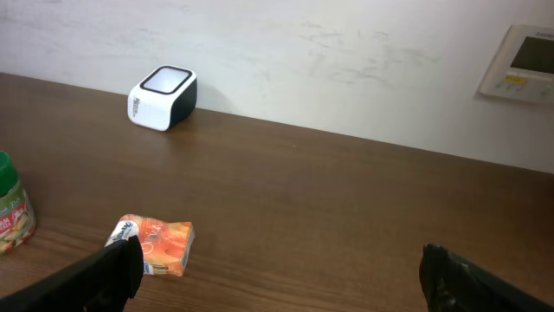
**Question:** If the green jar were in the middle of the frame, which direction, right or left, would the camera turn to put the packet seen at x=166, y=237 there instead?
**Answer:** right

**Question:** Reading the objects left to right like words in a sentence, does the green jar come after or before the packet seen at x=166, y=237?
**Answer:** before

